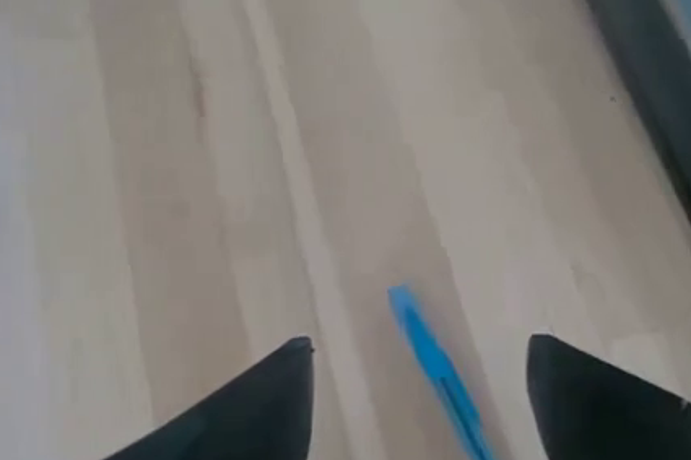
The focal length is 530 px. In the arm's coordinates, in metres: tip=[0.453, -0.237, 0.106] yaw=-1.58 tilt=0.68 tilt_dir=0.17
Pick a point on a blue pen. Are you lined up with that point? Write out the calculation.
Blue pen: pixel (460, 423)
Going straight down, the gripper lands at: (438, 407)
Gap right in the image: about 0.009 m
Gap up in the image: about -0.007 m
Image right, in the arm's axes = (cos(yaw), sin(yaw)) = (cos(-1.58), sin(-1.58)) = (-0.009, -1.000)
Image up, in the arm's axes = (-sin(yaw), cos(yaw)) = (1.000, -0.009)
Move = gap right * image right + gap up * image up = 0.009 * (-0.009, -1.000) + (-0.007) * (1.000, -0.009) = (-0.007, -0.009) m
Goal = tip + move = (0.453, -0.237) + (-0.007, -0.009) = (0.446, -0.246) m
Length of the move = sqrt((-0.007)^2 + (-0.009)^2) = 0.011 m
Lined up (within 0.02 m)? 0.011 < 0.02, so yes
